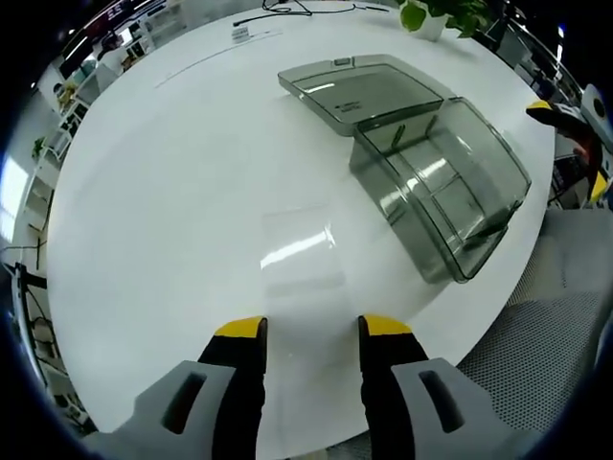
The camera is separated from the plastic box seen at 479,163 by 160 mm.
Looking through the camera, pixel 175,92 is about 214 mm away.
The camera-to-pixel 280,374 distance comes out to 112 mm.
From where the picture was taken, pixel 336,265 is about 135 mm away.
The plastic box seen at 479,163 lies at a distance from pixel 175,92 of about 437 mm.
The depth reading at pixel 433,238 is 95 mm.
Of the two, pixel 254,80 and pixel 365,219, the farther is pixel 254,80.
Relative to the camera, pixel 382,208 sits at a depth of 139 mm.
